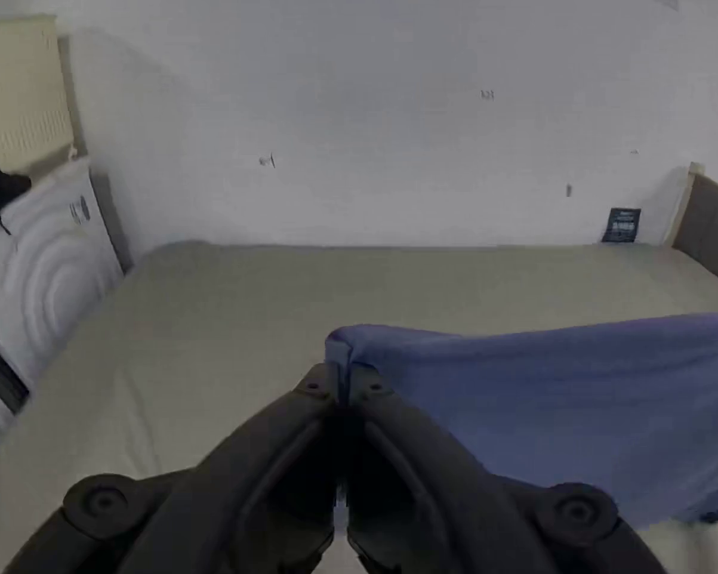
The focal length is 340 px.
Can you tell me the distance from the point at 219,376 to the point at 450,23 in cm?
101.5

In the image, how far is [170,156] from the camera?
3.010 feet

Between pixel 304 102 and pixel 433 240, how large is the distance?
1.918 ft

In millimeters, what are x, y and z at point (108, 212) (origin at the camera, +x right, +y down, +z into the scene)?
(-963, -247, 1046)

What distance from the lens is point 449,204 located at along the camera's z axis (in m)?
1.00

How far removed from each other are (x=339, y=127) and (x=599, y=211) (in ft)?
3.13

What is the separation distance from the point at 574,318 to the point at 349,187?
2.392 ft

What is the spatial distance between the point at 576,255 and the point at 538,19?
2.459 ft

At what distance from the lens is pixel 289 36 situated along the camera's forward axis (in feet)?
2.33

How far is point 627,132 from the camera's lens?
0.82 m

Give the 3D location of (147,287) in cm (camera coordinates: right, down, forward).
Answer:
(-60.5, 2.4, 85.5)

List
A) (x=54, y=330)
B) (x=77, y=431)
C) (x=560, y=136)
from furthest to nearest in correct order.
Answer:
1. (x=560, y=136)
2. (x=54, y=330)
3. (x=77, y=431)

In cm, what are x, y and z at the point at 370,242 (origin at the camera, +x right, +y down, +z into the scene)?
(3.9, -14.3, 109.0)

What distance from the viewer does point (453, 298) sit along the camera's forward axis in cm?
84.4

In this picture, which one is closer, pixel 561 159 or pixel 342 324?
pixel 342 324

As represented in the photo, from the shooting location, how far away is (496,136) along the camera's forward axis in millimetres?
870

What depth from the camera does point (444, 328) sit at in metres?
0.76

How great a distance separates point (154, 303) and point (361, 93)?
803mm

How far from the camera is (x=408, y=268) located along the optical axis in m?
0.96

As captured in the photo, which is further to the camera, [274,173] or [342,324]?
[274,173]

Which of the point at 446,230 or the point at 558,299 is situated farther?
the point at 446,230

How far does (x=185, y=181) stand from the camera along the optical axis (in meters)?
0.97

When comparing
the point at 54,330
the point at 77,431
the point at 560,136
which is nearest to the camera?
the point at 77,431
